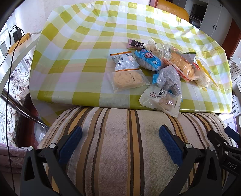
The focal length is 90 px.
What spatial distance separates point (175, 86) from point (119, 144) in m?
0.153

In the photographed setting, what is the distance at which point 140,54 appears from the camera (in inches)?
7.47

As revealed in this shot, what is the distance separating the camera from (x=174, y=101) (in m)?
0.160

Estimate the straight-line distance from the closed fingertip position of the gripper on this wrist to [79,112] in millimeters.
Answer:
76

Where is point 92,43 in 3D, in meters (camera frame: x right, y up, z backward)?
(-0.101, 0.202, -0.275)

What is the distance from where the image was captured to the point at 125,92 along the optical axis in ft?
0.607

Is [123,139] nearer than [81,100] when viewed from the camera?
Yes

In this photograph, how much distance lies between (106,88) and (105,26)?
385 millimetres

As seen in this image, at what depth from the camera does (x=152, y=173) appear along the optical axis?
0.215 feet

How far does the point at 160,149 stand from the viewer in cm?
8.7

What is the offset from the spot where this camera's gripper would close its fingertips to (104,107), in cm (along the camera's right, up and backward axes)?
(-3.1, 2.1, -4.2)

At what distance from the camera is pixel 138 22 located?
385mm

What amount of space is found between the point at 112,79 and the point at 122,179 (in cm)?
18.0

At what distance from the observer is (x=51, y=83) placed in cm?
18.2

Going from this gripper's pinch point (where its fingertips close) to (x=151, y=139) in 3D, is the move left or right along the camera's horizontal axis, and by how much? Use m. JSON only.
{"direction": "right", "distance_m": 0.038}

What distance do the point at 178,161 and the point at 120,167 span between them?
55mm

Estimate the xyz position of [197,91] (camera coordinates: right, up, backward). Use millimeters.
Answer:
(229, 27, -208)

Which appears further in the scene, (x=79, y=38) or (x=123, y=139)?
(x=79, y=38)

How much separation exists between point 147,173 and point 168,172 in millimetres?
23

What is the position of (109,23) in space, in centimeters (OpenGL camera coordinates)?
(-6.0, 40.3, -36.5)

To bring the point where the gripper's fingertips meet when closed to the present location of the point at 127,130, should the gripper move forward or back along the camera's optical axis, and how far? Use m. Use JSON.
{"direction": "back", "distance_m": 0.019}

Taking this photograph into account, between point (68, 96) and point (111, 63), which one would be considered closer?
point (68, 96)

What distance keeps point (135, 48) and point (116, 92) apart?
183 millimetres

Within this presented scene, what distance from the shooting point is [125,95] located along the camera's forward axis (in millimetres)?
180

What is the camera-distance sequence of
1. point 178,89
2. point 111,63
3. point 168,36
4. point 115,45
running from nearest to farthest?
point 178,89, point 111,63, point 115,45, point 168,36

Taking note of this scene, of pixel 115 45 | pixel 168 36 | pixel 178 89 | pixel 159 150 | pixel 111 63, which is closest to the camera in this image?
pixel 159 150

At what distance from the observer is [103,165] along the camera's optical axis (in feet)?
0.241
